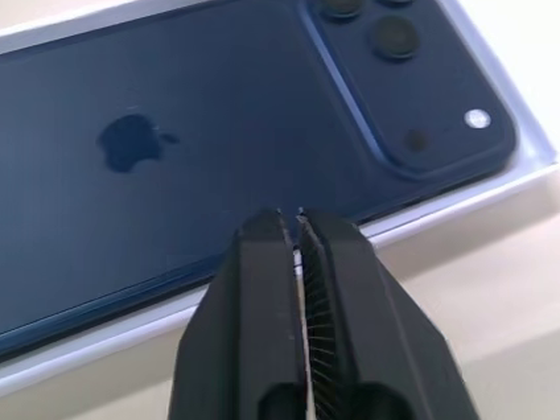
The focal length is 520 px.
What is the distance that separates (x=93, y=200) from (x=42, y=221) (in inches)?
0.50

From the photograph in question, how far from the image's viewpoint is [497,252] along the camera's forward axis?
14.7cm

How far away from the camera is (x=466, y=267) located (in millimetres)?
144

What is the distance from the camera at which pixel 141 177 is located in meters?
0.13

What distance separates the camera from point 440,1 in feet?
0.57

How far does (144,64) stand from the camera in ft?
0.46

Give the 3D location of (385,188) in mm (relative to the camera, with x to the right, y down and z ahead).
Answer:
(28, -6, 141)

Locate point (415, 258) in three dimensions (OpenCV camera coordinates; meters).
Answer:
(0.036, 0.013, 0.144)

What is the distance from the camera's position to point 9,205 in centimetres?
12.2

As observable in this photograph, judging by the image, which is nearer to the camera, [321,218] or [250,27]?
[321,218]

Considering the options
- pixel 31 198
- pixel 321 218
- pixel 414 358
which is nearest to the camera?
pixel 414 358

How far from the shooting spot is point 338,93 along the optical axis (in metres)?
0.15

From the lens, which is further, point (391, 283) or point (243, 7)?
point (243, 7)

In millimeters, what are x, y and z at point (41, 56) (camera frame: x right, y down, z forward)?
(-66, -43, 138)

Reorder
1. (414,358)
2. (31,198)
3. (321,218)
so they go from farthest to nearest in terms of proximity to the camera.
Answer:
(31,198), (321,218), (414,358)

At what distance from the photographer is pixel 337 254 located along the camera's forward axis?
0.08 meters

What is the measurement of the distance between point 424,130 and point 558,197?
4.4 cm

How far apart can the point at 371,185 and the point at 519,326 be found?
5.3cm

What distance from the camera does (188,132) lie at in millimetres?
134

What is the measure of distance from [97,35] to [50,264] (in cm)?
6.7

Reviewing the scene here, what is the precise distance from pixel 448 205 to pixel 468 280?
2.1 centimetres

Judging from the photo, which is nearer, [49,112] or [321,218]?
[321,218]

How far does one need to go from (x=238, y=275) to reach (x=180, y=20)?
103mm
